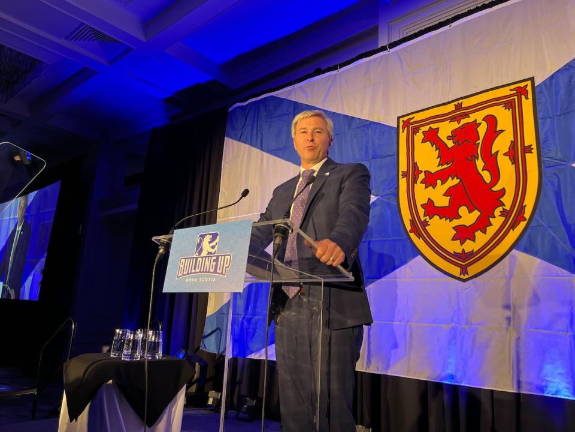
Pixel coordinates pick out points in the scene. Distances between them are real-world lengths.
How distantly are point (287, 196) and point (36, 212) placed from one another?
6628 millimetres

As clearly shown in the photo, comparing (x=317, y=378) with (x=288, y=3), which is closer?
(x=317, y=378)

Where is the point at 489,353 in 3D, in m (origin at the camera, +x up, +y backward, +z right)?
(-0.78, -2.54, 1.14)

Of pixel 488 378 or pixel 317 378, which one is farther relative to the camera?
pixel 488 378

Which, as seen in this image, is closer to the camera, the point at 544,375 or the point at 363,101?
the point at 544,375

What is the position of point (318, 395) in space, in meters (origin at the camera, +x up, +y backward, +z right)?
(-0.67, -1.69, 0.12)

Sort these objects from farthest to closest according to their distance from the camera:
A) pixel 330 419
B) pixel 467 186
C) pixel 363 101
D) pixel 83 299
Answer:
pixel 83 299
pixel 363 101
pixel 467 186
pixel 330 419

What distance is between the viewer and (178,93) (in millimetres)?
5621

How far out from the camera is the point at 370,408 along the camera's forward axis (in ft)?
10.00

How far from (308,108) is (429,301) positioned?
1964mm

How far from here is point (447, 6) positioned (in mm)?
3469

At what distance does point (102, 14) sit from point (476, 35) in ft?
10.9

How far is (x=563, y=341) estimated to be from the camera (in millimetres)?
2322

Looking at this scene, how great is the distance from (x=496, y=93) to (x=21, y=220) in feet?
24.5

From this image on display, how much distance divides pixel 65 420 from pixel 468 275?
230 cm

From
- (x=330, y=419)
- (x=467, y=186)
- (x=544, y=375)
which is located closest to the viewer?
(x=330, y=419)

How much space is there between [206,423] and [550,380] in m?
2.42

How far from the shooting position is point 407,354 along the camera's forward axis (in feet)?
9.32

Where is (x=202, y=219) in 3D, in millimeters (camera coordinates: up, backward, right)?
(-35, -4738, -898)

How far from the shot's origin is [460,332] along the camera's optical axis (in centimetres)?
266

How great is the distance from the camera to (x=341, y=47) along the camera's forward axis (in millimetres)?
4297

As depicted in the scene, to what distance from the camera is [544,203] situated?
99.8 inches

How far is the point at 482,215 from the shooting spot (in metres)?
2.71
